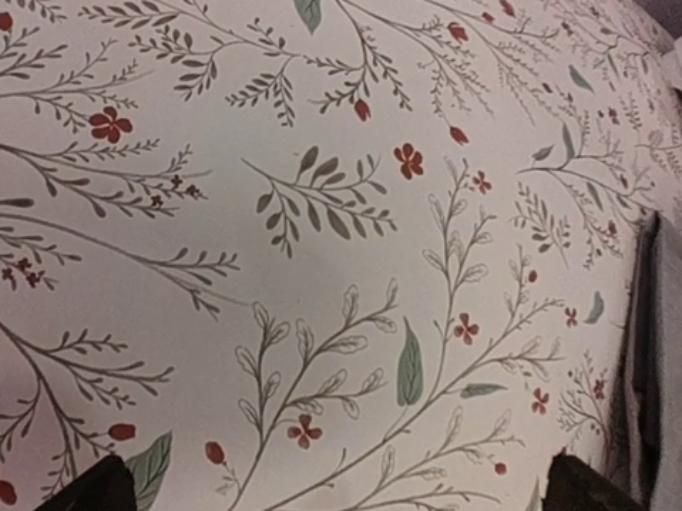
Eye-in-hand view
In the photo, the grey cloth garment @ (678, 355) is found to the right of the gripper.
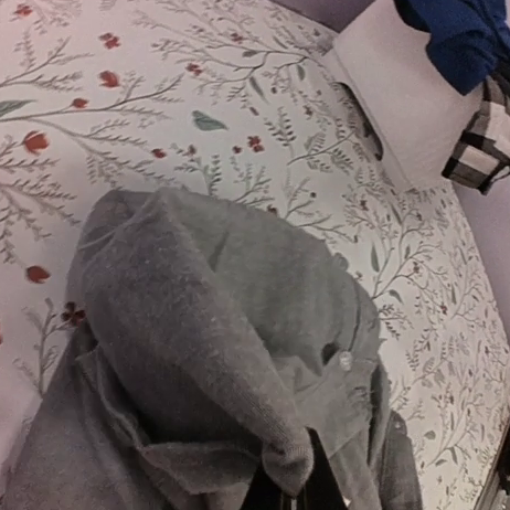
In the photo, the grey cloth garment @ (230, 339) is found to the left of the gripper.
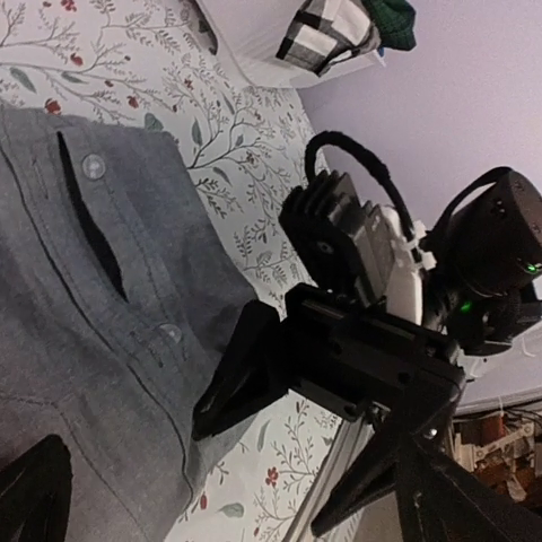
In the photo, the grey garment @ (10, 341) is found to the left of the gripper.
